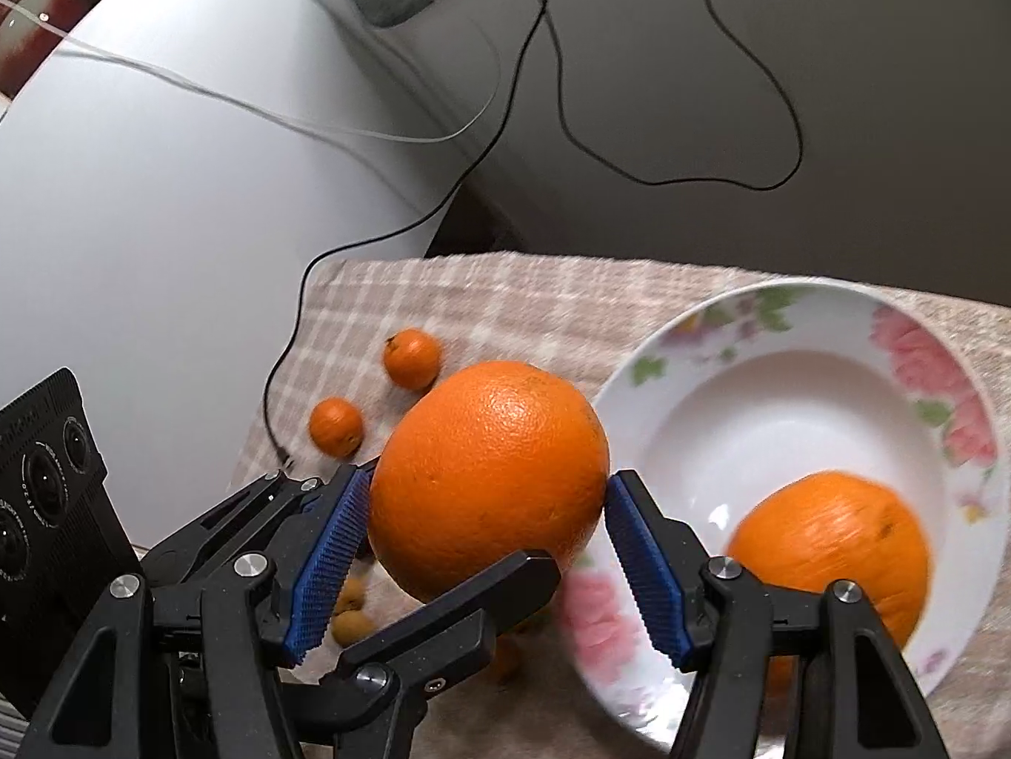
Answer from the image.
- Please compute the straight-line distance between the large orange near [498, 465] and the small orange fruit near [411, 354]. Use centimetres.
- 17.6 centimetres
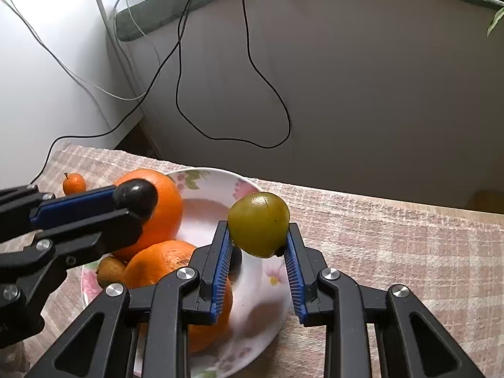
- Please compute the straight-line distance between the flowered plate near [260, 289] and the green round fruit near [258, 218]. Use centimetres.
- 6.4 centimetres
